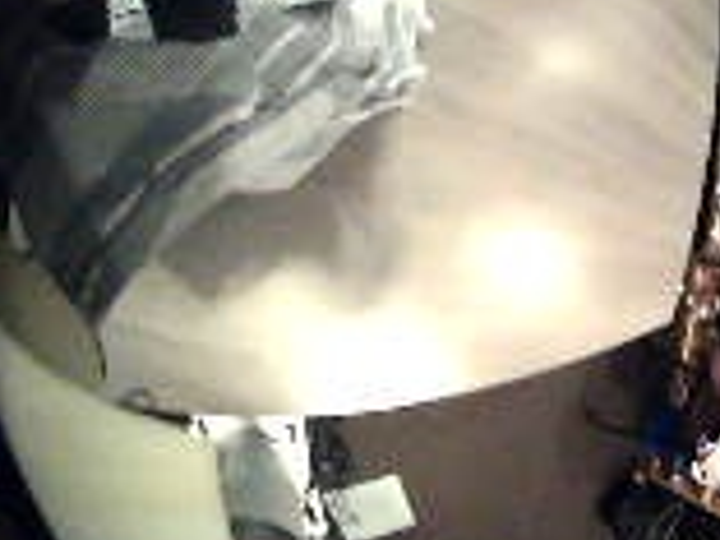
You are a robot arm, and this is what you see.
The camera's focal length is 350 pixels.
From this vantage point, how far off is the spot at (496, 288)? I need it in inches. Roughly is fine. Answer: 13
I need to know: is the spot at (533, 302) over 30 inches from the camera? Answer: Nope
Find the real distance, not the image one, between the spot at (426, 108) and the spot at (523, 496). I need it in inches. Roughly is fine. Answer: 68
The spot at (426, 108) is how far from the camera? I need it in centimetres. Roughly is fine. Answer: 28
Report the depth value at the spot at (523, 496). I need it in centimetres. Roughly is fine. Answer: 139
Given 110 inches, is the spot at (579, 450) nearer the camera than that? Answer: Yep
